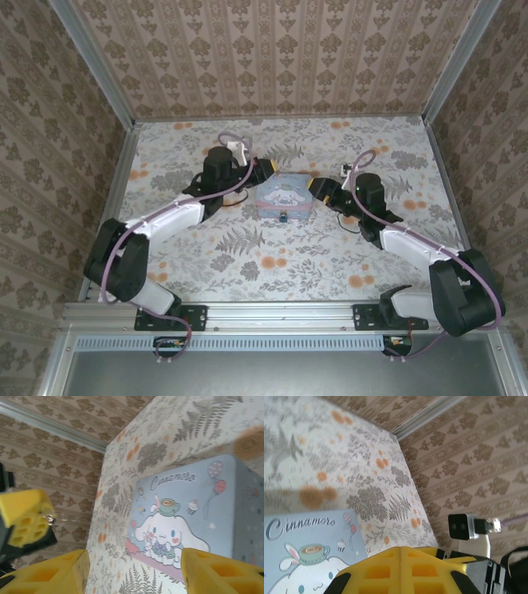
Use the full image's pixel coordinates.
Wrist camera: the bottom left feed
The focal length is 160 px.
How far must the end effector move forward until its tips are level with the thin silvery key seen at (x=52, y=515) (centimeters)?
8.2 centimeters
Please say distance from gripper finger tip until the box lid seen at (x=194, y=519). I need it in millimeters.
95 millimeters
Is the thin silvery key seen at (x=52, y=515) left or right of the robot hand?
Left
